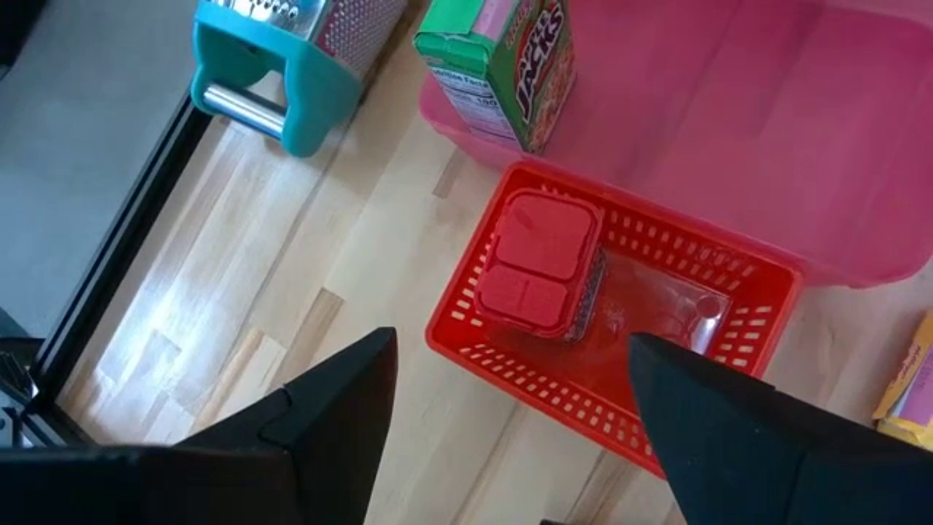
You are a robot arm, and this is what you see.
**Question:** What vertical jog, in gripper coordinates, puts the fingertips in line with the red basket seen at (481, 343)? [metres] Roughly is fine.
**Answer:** The up/down offset of the red basket seen at (481, 343) from the tool axis, in the tool frame, is 0.08 m down.

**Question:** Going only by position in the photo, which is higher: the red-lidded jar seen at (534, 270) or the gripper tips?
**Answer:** The red-lidded jar seen at (534, 270) is higher in the photo.

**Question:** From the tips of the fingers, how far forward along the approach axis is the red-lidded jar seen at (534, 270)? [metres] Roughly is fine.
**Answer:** Estimated 0.11 m.

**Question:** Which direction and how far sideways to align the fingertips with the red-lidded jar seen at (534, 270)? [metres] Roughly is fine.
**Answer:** 0.02 m to the right to line up with the red-lidded jar seen at (534, 270).

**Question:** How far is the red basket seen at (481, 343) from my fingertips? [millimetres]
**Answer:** I estimate 173 mm.

